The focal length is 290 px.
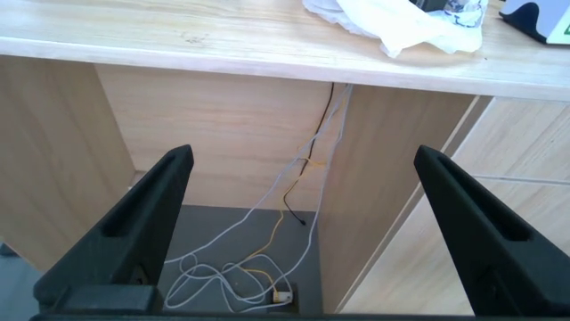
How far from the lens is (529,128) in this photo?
1.153 ft

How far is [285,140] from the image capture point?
1.014m

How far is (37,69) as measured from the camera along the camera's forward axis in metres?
0.649

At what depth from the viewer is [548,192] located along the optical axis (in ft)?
1.445

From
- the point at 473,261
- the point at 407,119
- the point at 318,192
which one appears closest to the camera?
the point at 473,261

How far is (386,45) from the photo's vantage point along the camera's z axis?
306mm

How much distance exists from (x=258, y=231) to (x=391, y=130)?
796 millimetres

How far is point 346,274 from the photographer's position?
2.649 feet

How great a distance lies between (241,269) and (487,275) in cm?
112.3

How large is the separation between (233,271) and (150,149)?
547mm

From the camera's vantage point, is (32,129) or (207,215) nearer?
(32,129)

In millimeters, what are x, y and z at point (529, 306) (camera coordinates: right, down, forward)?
(60, 34, 71)

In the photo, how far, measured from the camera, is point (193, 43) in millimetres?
304

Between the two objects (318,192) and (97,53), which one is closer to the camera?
(97,53)

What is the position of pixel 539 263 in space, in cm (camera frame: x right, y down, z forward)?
(6.6, 2.5, 7.5)

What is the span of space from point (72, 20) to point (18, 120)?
17.12 inches

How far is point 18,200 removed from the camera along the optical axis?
620 mm

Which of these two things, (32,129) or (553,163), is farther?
(32,129)

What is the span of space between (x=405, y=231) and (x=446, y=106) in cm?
23.2

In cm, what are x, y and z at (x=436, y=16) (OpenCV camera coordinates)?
(19.9, -19.5, 37.8)

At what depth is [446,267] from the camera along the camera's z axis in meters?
0.631

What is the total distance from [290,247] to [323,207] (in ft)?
0.701

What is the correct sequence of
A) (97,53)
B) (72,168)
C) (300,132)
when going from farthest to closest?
1. (300,132)
2. (72,168)
3. (97,53)
